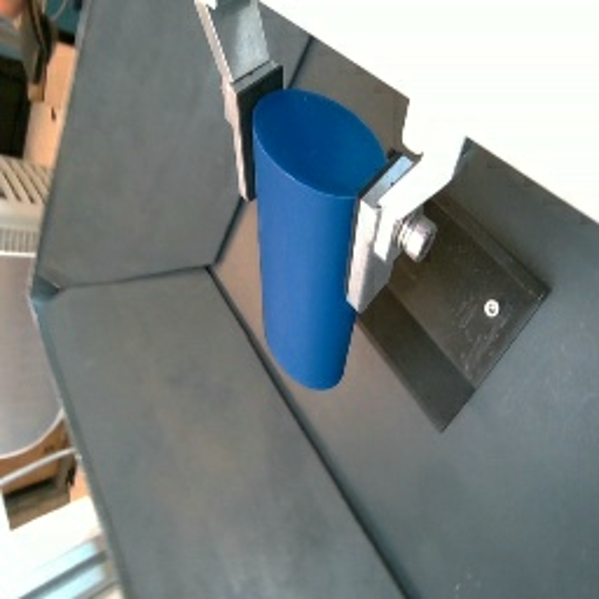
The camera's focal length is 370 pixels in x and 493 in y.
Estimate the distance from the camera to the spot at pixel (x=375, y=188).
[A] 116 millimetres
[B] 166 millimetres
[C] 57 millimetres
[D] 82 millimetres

[A] 116 millimetres

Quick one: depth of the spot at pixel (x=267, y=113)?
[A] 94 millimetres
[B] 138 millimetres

[B] 138 millimetres

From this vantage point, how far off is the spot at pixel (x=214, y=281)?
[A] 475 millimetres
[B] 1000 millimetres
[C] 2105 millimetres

[A] 475 millimetres

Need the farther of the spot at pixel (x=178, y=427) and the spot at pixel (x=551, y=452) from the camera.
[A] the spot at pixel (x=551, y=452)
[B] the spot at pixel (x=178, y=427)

[B] the spot at pixel (x=178, y=427)

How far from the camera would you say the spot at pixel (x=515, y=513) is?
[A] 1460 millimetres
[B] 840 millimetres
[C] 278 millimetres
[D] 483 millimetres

[C] 278 millimetres

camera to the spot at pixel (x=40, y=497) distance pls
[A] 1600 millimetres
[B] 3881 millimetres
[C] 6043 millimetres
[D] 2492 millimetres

[D] 2492 millimetres

